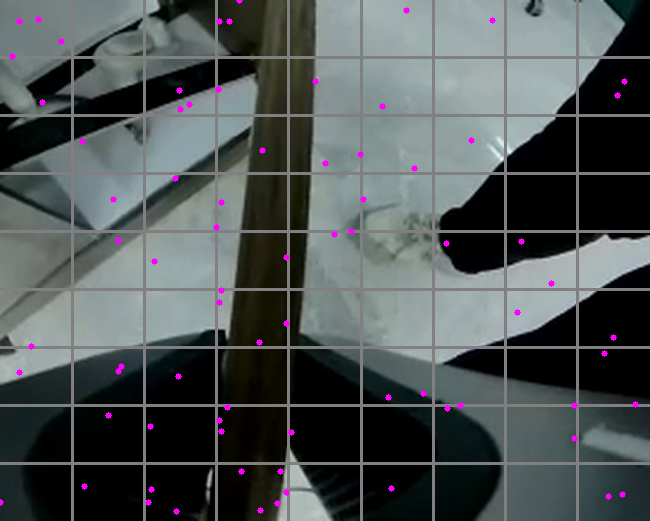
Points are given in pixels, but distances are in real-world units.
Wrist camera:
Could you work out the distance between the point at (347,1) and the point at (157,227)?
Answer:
770 mm
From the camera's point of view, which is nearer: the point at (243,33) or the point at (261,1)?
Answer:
The point at (261,1)
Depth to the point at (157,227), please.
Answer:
629 mm
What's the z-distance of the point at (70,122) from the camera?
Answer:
322 mm
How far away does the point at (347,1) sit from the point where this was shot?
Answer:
781 mm
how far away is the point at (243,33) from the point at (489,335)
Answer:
732 mm
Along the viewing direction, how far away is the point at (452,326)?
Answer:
720 mm
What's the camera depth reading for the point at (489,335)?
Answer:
731 mm
